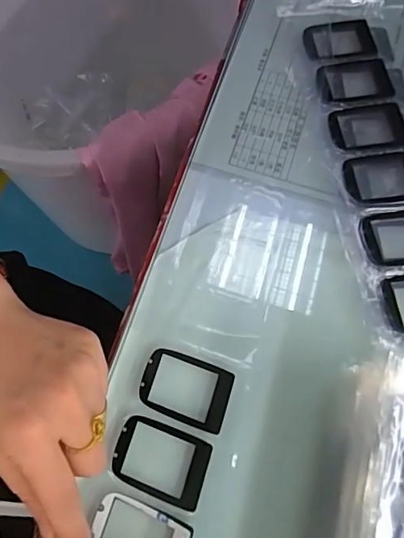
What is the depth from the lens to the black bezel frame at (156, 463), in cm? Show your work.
Opposite edges: (117, 441), (204, 478)
True size across the line of sight ≈ 5.3 cm
Apparent size = √((204 - 117)² + (478 - 441)²) = 95 px
Focal length ≈ 450 px
Distance = focal length × true size / apparent size = 450 × 5.3 / 95 = 25.1 cm
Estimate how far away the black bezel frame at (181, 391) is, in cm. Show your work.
Opposite edges: (143, 373), (226, 405)
True size across the line of sight ≈ 5.3 cm
Apparent size = √((226 - 143)² + (405 - 373)²) = 89 px
Distance = focal length × true size / apparent size = 450 × 5.3 / 89 = 26.8 cm
